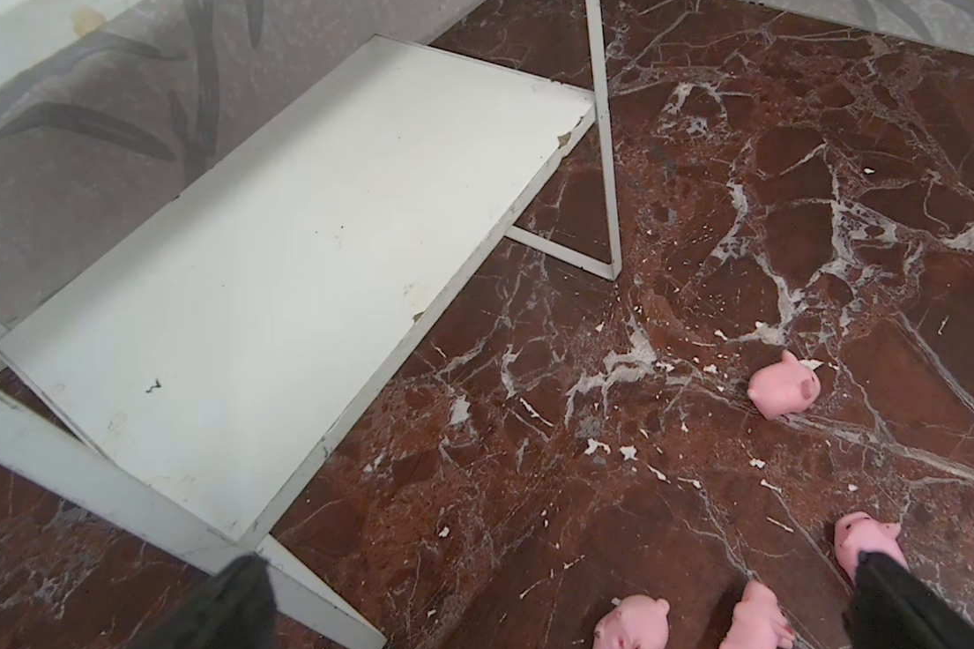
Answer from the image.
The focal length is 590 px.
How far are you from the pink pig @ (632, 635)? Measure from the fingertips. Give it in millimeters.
Roughly 249 millimeters
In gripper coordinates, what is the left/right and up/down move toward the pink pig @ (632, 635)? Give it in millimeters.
38 millimeters to the right, 211 millimeters down
